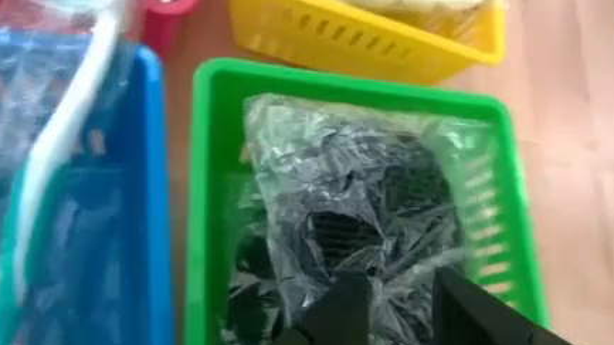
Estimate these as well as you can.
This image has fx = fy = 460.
Operator: Tell me the distance from the viewpoint to pixel (424,2). (in cm) Reply in plain English.
Robot: From where the picture was taken, pixel (424,2) is about 18.5 cm away.
Operator: Can you tell how far pixel (250,142) is from the camera, in cm? Reply in plain English.
Robot: The camera is separated from pixel (250,142) by 15.1 cm.
Operator: How far off is the green basket at (359,249) from whoever took this picture, in cm? Reply in plain English.
Robot: The distance between the camera and the green basket at (359,249) comes out to 14.9 cm.
